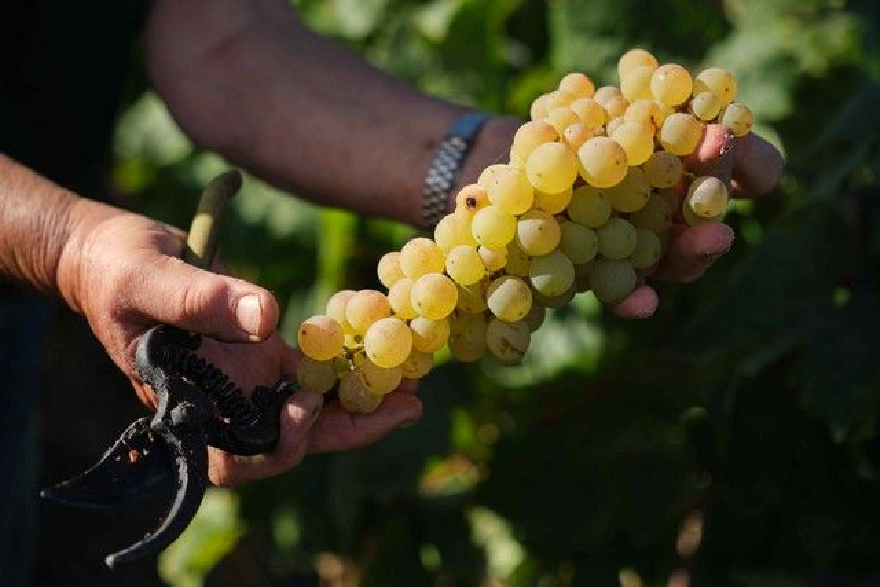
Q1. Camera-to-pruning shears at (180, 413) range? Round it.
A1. 78 cm

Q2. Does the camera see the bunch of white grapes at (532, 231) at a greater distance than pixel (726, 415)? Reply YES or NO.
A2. NO

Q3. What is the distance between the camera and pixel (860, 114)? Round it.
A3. 106 cm

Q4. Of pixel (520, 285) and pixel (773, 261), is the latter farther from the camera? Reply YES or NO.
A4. YES

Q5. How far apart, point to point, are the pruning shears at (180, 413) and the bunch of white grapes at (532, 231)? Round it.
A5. 16 cm

